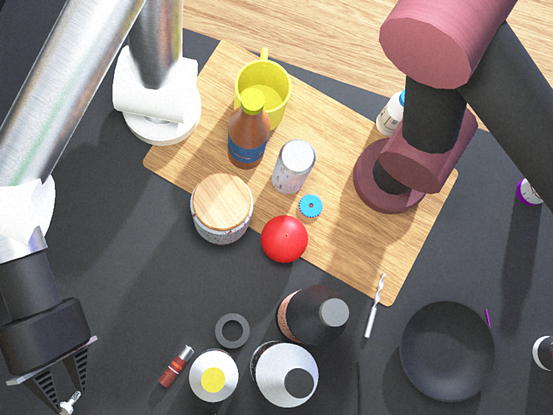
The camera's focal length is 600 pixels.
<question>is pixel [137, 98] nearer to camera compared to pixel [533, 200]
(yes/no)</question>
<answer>Yes.</answer>
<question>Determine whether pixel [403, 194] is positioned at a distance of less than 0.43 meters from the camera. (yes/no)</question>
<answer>No.</answer>
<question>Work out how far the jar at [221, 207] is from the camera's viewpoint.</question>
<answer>0.828 meters.</answer>
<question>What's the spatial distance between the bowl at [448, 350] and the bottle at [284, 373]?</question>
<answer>0.388 meters.</answer>
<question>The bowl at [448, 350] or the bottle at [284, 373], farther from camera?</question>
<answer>The bowl.</answer>
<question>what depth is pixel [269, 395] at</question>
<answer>0.719 meters.</answer>
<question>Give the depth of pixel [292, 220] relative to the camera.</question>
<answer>0.904 meters.</answer>
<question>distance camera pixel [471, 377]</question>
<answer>0.928 meters.</answer>
